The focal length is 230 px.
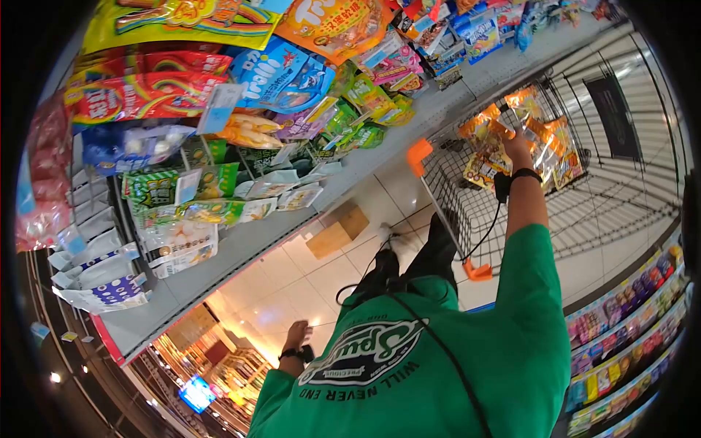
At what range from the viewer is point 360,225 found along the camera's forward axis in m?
1.42

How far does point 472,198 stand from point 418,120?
486 millimetres

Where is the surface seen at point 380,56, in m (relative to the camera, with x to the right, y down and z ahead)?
(0.043, -0.320, 0.332)

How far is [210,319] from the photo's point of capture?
159.39 inches

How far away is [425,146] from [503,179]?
192mm

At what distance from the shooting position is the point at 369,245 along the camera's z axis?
1.53 m

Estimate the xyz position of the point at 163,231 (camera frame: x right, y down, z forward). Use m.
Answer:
(-0.545, 0.013, 0.454)

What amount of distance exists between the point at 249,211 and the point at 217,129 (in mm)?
797

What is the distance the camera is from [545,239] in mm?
256

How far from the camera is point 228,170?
412mm

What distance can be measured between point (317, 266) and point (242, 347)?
14.021ft

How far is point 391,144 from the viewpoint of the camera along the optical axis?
1.14 meters

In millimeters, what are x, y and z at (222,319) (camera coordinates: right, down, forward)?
(-3072, 2114, 4102)

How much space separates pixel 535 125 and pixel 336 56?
66.6 centimetres

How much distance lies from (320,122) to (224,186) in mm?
368

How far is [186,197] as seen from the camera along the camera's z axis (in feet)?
1.03

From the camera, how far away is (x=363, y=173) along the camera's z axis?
4.261 ft

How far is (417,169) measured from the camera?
1.600 ft
